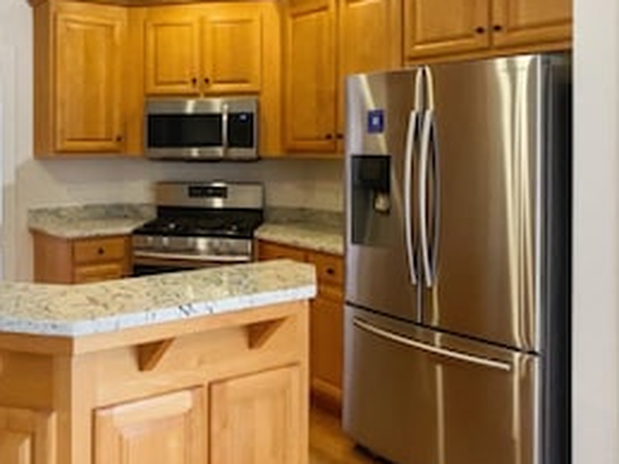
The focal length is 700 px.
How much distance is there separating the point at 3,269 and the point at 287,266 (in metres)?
2.95

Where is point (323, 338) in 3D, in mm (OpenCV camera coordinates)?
(40, 554, 3910)

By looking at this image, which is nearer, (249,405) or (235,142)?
(249,405)

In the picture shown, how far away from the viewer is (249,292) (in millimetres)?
1791

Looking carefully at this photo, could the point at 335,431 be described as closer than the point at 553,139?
No

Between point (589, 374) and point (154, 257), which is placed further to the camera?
point (154, 257)

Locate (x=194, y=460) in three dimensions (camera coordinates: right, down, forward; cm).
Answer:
(-30, 58, 183)

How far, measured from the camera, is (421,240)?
3065 mm

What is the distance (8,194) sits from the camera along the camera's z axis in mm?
4292

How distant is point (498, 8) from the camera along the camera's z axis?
3273 millimetres

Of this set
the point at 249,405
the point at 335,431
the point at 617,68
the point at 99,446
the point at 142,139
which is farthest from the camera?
the point at 142,139

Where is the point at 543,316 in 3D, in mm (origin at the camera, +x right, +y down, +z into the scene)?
(792, 289, 2813)

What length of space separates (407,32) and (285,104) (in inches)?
38.1

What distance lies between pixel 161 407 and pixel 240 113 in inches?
115

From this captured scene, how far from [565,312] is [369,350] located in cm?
85

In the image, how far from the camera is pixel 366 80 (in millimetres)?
3284

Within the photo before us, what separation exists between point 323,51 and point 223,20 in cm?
73

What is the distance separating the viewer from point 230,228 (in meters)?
4.49

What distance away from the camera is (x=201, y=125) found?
4.41 meters

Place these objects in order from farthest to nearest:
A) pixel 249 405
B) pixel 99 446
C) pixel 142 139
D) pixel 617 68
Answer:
pixel 142 139 > pixel 617 68 > pixel 249 405 > pixel 99 446

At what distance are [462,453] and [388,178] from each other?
1.13m

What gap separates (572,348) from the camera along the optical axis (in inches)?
111

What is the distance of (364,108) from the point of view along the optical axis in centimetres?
331
